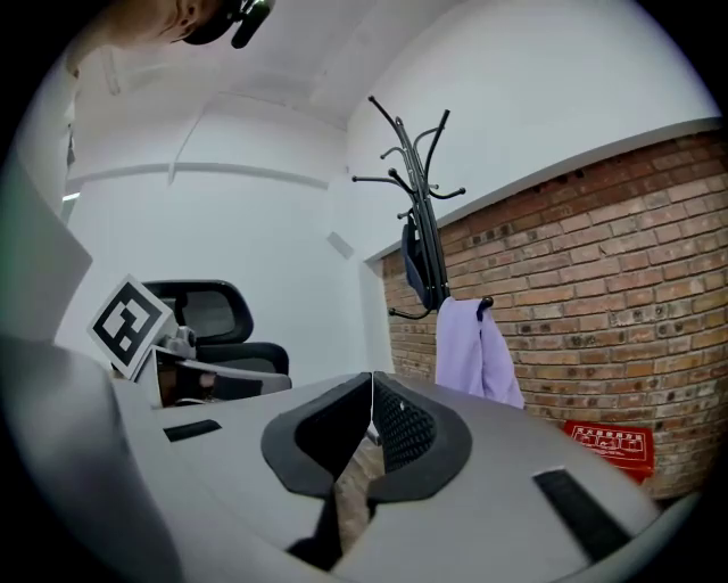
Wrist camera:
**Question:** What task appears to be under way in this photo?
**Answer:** No specific task is evident, as the gripper does not appear to be holding anything.

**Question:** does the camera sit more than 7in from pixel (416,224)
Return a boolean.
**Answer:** true

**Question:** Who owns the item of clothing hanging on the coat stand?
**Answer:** The photo cannot show that.

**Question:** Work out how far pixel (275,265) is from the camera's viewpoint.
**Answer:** 40.6in

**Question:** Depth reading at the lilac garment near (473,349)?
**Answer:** 11.0in

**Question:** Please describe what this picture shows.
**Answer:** A fisheye view over a grey gripper with black jaws shows a room with a black coat stand holding a lilac cloth, a partly brick wall, a red box, an office chair and a black-and-white square marker.

